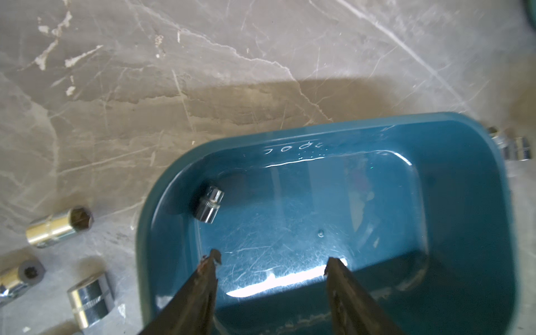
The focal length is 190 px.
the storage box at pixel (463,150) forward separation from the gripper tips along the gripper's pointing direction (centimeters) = 7
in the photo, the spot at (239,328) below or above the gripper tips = below
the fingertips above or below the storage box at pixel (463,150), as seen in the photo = below
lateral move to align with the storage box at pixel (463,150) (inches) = right 6
